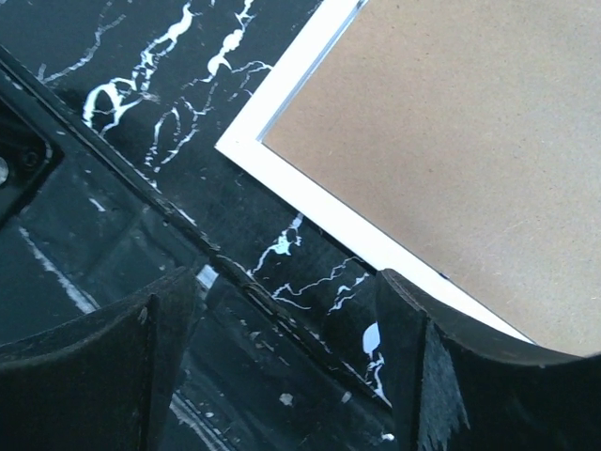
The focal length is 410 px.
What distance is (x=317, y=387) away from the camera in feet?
0.657

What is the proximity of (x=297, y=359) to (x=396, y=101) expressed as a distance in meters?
0.138

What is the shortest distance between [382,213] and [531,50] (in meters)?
0.105

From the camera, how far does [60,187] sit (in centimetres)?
23.9

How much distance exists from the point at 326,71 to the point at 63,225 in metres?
0.172

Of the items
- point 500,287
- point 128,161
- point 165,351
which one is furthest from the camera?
point 128,161

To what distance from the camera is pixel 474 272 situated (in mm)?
183

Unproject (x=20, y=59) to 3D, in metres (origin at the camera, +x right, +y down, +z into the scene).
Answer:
(-0.175, -0.103, 0.253)

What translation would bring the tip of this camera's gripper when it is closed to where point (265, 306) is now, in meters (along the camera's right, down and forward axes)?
(-0.012, 0.023, 0.060)

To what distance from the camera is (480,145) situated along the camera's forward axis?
19.0 centimetres

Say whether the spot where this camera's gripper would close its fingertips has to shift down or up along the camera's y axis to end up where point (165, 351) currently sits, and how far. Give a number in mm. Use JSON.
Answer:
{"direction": "down", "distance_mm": 18}

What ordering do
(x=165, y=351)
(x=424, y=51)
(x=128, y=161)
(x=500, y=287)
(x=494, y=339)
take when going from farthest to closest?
(x=128, y=161) → (x=424, y=51) → (x=500, y=287) → (x=165, y=351) → (x=494, y=339)

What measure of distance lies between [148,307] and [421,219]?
13.1 cm

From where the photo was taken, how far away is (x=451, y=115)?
195 mm

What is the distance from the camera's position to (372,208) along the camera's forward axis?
19.6 centimetres

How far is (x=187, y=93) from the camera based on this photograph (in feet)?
0.752

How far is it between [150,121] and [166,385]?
6.33 inches

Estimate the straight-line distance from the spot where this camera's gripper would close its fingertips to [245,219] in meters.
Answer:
0.073

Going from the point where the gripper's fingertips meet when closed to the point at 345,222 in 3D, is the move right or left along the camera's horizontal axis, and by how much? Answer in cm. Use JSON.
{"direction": "right", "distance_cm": 2.8}

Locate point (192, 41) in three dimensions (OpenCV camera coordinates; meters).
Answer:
(-0.061, -0.105, 0.233)

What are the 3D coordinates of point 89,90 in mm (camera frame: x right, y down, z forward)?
(-125, -80, 241)

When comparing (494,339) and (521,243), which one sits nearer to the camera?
(494,339)

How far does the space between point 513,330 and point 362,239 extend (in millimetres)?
78

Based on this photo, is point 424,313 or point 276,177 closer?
point 424,313

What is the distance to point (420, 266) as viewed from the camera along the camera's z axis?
189 mm

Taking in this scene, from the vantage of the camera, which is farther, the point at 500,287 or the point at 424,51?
the point at 424,51

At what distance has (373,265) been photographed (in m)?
0.193
